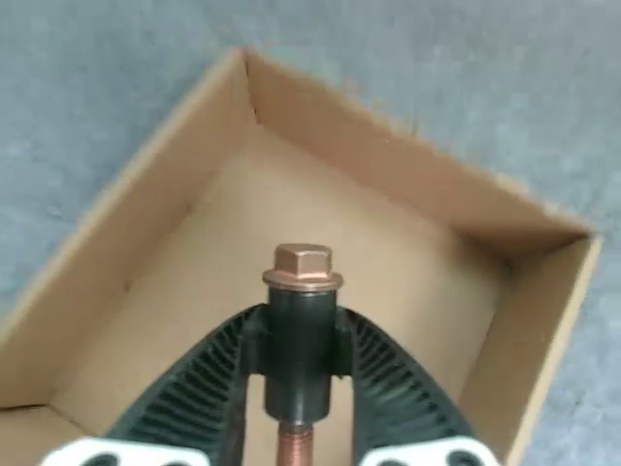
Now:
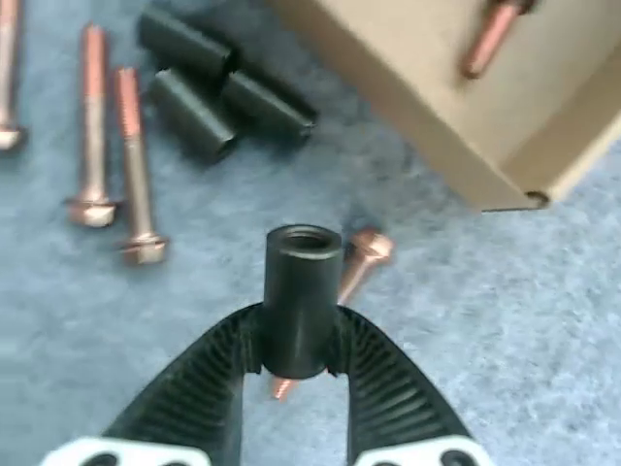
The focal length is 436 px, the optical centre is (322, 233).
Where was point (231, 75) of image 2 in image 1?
out of view
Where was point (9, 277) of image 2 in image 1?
out of view
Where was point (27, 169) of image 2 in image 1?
out of view
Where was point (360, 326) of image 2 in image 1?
on the gripper
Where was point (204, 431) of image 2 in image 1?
on the gripper
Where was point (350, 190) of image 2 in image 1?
out of view
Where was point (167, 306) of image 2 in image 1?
out of view
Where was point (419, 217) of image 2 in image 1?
out of view
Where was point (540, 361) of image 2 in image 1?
out of view
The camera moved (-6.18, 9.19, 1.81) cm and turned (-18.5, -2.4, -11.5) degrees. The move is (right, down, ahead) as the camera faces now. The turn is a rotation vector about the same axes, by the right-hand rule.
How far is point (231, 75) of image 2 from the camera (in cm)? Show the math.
Match in image 1: out of view, so can't triangulate
Estimated depth ≈ 15.8 cm
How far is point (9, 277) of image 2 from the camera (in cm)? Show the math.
Match in image 1: out of view, so can't triangulate
Estimated depth ≈ 17.2 cm
